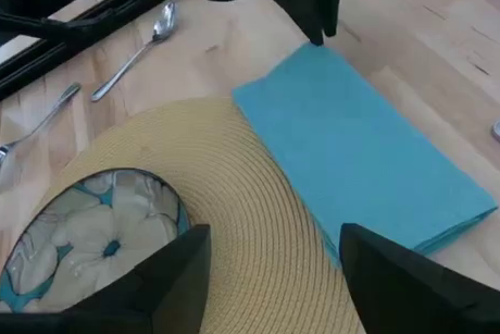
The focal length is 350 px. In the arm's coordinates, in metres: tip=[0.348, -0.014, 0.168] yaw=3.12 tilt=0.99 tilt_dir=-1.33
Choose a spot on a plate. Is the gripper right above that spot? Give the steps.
Plate: at (115, 217)
Where the gripper would land: (346, 331)
Error right in the picture: about -0.208 m
Error up in the picture: about 0.115 m
Picture right, in the arm's axes = (cos(yaw), sin(yaw)) = (cos(3.12), sin(3.12)) = (-1.000, 0.022)
Picture up, in the arm's axes = (-sin(yaw), cos(yaw)) = (-0.022, -1.000)
Move = error right * picture right + error up * picture up = -0.208 * (-1.000, 0.022) + 0.115 * (-0.022, -1.000) = (0.205, -0.120) m
Target = tip + move = (0.348, -0.014) + (0.205, -0.120) = (0.553, -0.134) m
Length of the move = sqrt(0.205^2 + (-0.120)^2) = 0.238 m
Lined up (within 0.02 m)? 0.238 >= 0.02, so no
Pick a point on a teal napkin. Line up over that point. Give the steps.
Teal napkin: at (372, 177)
Where the gripper would land: (346, 331)
Error right in the picture: about 0.038 m
Error up in the picture: about 0.106 m
Picture right, in the arm's axes = (cos(yaw), sin(yaw)) = (cos(3.12), sin(3.12)) = (-1.000, 0.022)
Picture up, in the arm's axes = (-sin(yaw), cos(yaw)) = (-0.022, -1.000)
Move = error right * picture right + error up * picture up = 0.038 * (-1.000, 0.022) + 0.106 * (-0.022, -1.000) = (-0.040, -0.105) m
Target = tip + move = (0.348, -0.014) + (-0.040, -0.105) = (0.308, -0.119) m
Length of the move = sqrt((-0.040)^2 + (-0.105)^2) = 0.112 m
Lined up before the move (within 0.02 m)? 0.112 >= 0.02, so no
